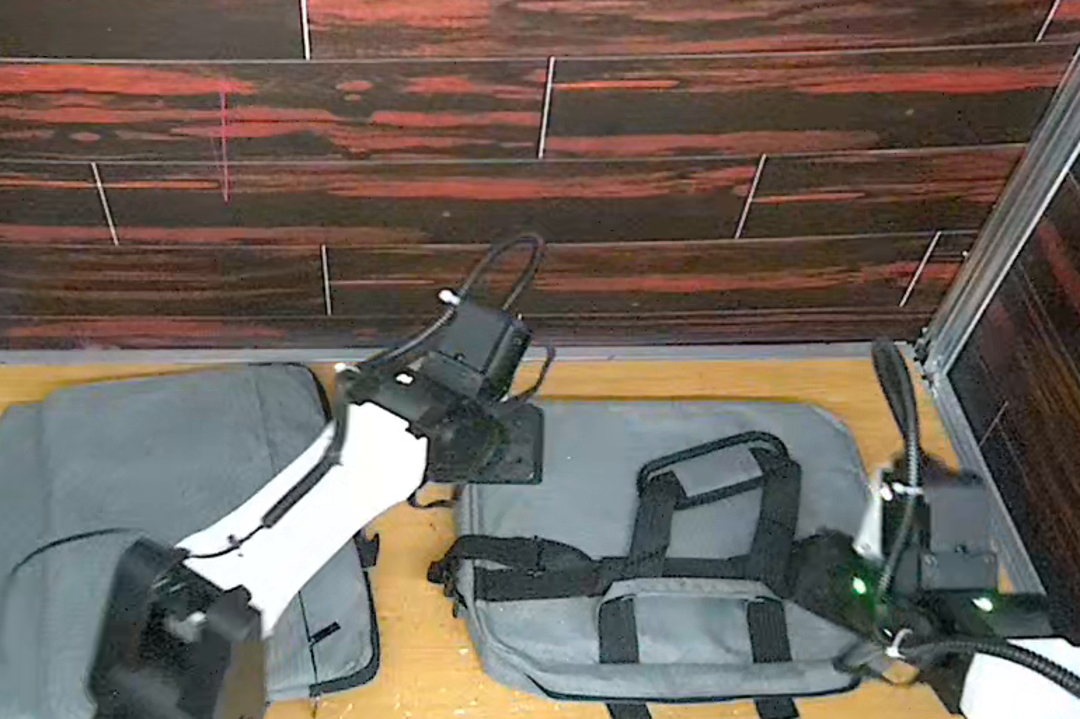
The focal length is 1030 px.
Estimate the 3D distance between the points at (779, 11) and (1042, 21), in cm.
24.9
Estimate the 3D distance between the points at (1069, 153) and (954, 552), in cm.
59.2
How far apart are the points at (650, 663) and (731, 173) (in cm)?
50.4
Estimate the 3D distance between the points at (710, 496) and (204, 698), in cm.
62.1
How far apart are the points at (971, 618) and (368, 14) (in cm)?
69.1
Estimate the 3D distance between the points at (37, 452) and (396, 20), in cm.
54.5
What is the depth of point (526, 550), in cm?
98.8
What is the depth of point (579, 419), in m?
1.08
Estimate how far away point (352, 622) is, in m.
0.94
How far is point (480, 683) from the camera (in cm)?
95.7
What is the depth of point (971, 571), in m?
0.66
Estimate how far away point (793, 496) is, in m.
1.01
